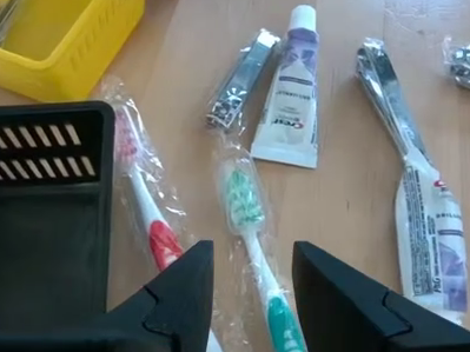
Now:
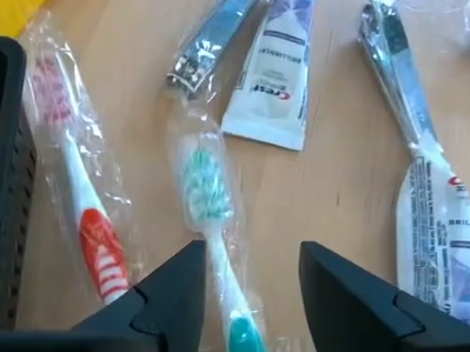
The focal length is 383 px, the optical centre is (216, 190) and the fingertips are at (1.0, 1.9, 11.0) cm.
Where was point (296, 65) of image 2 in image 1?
[306, 101]
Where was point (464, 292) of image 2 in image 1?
[450, 268]
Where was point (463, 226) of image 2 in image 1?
[447, 218]
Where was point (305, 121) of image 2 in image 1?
[317, 145]
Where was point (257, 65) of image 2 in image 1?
[275, 104]
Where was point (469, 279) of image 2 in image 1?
[454, 258]
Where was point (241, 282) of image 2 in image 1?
[274, 270]
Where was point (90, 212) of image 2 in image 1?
[156, 223]
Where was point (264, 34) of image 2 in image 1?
[279, 79]
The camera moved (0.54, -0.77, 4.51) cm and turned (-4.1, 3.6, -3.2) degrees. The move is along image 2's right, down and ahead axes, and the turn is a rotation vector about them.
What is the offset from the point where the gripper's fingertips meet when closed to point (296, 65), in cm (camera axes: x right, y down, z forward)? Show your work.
In image 1: (306, 101)
Lens distortion: small
Corrected for the turn = (306, 101) rotated by (4.1, -3.6, 3.2) degrees = (288, 78)
Disparity in y = 78 - 65 = 13 px
Pixels from centre = 78 - 190 = -112 px
Depth = (focal length * move down - pixels from centre * move ahead) / disparity = (383 * (-0.77) - (-112) * 4.51) / 13 = (-294.91 - (-505.12)) / 13 = 210.21 / 13 = 16.2 cm
Right of the camera = (x - centre x) * depth / focal length = (296 - 216) * 16.2 / 383 = 3.4 cm
Down from the camera = (y - centre y) * depth / focal length = (65 - 190) * 16.2 / 383 = -5.3 cm
Offset = (right, down, depth) - fingertips = (3.4, -5.3, 16.2) - (1.0, 1.9, 11.0) = (2.4, -7.2, 5.2) cm
Is that point where the fingertips would close? no
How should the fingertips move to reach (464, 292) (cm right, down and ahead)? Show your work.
In image 1: (450, 268)
Lens distortion: small
Corrected for the turn = (450, 268) rotated by (4.1, -3.6, 3.2) degrees = (412, 249)
Disparity in x = 412 - 464 = -52 px
Pixels from centre = 412 - 216 = 196 px
Depth = (focal length * move right - pixels from centre * move ahead) / disparity = (383 * 0.54 - 196 * 4.51) / (-52) = (206.82 - 883.96) / (-52) = -677.14 / (-52) = 13.0 cm
Right of the camera = (x - centre x) * depth / focal length = (464 - 216) * 13.0 / 383 = 8.4 cm
Down from the camera = (y - centre y) * depth / focal length = (292 - 190) * 13.0 / 383 = 3.5 cm
Offset = (right, down, depth) - fingertips = (8.4, 3.5, 13.0) - (1.0, 1.9, 11.0) = (7.4, 1.6, 2.0) cm
Is that point where the fingertips would close? no
